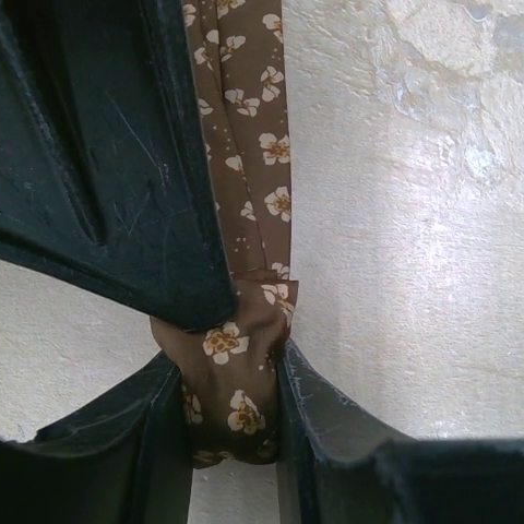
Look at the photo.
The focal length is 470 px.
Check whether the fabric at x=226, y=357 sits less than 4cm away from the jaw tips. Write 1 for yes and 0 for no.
1
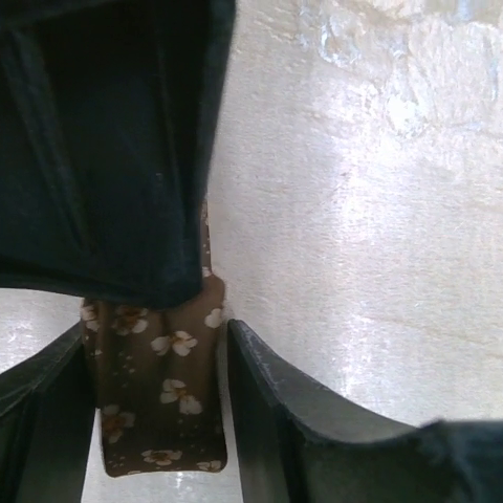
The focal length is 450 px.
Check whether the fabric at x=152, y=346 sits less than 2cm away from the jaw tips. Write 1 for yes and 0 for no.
0
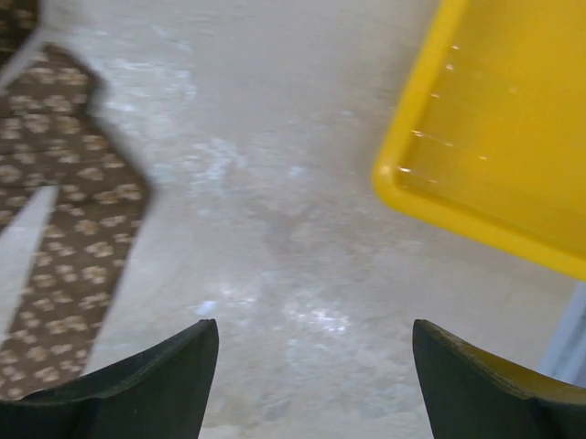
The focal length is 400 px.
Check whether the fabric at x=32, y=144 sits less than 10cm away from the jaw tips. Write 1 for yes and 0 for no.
0
